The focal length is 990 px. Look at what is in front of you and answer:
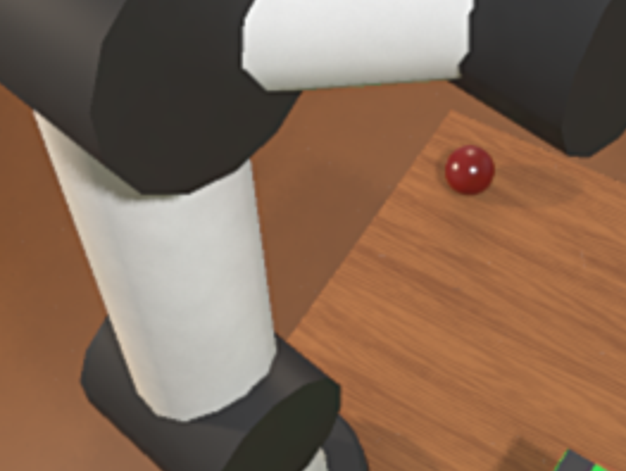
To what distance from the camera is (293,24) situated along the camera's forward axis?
338mm

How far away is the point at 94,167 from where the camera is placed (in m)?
0.380

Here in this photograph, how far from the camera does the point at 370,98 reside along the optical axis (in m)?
2.044

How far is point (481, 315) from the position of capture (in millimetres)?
788

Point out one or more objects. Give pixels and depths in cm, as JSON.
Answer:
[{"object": "ball", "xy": [470, 170], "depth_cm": 81.5}]

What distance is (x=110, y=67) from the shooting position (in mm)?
302

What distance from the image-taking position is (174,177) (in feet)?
1.154

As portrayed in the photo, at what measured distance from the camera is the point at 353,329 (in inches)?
31.63

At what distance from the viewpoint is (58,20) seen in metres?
0.305
